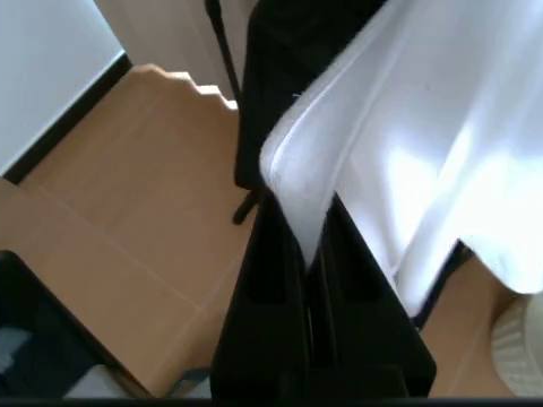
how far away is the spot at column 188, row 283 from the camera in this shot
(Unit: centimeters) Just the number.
135
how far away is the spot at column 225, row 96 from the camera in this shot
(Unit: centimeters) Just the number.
169
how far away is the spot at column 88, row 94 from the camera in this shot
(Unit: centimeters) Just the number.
171
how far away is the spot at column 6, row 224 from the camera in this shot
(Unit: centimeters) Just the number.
153
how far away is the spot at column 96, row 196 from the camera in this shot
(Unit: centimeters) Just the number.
156
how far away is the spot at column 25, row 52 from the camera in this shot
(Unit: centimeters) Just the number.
142
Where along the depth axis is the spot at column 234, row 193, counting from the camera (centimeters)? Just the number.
150
